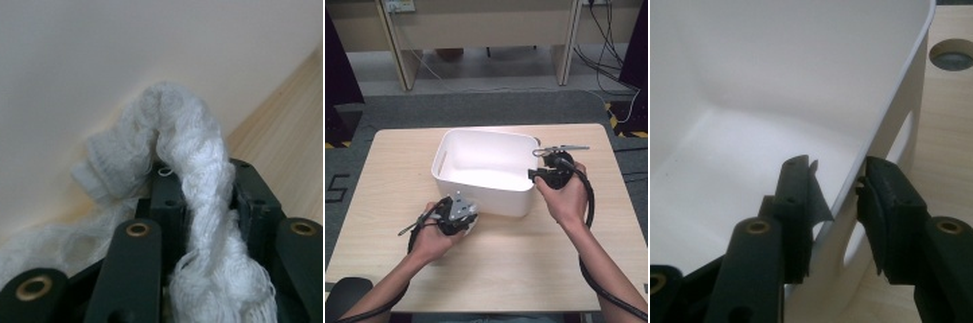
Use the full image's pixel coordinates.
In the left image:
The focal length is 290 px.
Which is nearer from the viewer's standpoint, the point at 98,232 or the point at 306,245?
the point at 306,245

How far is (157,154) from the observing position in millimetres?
94

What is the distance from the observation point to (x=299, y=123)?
0.164m

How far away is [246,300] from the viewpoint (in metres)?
0.064

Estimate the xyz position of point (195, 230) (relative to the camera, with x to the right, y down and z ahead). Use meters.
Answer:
(0.009, 0.018, 0.077)

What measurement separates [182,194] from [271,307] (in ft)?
0.120

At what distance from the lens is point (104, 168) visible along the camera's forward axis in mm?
90

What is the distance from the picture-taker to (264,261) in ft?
0.246

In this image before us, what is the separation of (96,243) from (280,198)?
0.324 ft

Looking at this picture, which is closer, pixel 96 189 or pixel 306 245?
pixel 306 245

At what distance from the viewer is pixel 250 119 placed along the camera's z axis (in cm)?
17.4

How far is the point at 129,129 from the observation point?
9.1 centimetres

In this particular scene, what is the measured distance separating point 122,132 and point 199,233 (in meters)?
0.039

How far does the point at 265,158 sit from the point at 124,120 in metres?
0.098

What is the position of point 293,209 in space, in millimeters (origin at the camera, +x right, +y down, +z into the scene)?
(65, 24, 142)

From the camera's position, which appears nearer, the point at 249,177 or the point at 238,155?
the point at 249,177

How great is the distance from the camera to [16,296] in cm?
5.5

